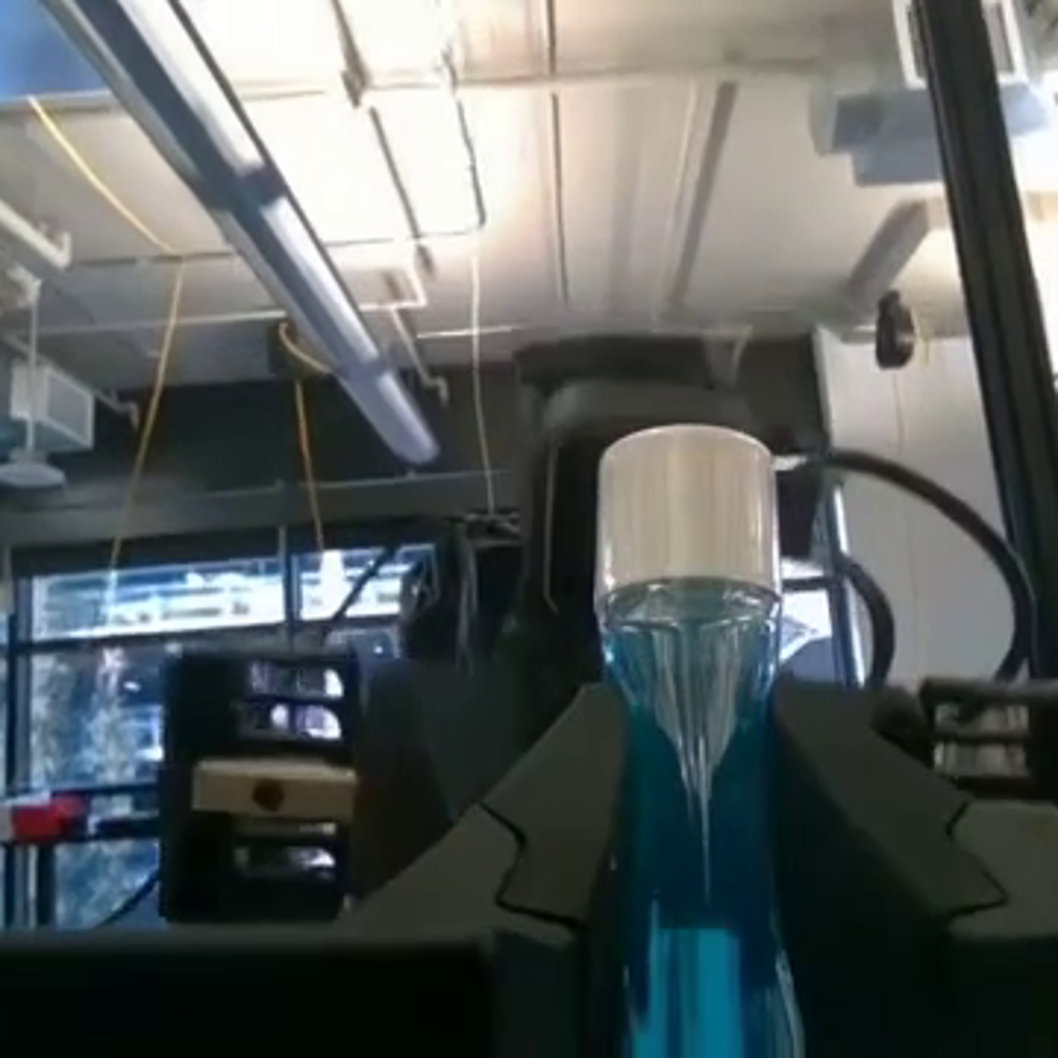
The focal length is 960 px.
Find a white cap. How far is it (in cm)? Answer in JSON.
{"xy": [689, 545], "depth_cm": 9.8}
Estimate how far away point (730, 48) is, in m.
2.856
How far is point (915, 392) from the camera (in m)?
4.154
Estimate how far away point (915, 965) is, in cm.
6.0
